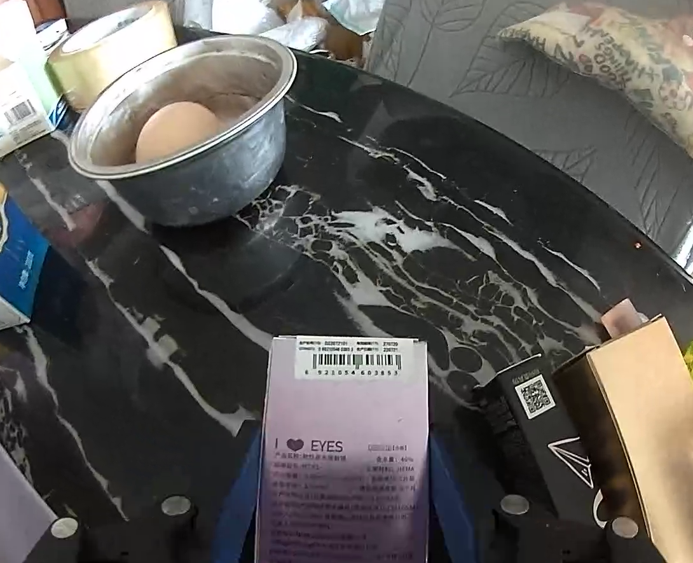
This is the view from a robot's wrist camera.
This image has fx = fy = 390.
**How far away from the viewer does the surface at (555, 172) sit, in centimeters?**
19.3 centimeters

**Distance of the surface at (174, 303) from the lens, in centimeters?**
14.6 centimeters

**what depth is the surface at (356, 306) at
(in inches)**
5.8 inches

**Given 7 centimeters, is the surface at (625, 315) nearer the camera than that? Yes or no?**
No

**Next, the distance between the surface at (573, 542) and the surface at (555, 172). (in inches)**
7.5 inches

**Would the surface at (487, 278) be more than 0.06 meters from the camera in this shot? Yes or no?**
Yes

